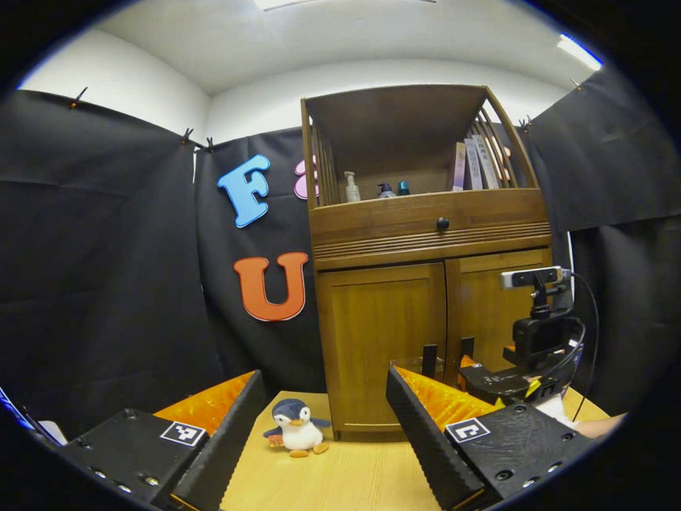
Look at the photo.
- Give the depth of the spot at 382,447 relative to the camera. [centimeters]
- Approx. 49.5 centimeters.
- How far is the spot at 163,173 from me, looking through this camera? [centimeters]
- Approx. 76.7 centimeters.
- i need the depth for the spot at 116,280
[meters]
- Approx. 0.549 meters.
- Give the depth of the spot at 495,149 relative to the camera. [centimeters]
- Approx. 57.7 centimeters.
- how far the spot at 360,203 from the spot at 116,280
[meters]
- Approx. 0.783 meters.
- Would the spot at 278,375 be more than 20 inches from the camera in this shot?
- Yep.
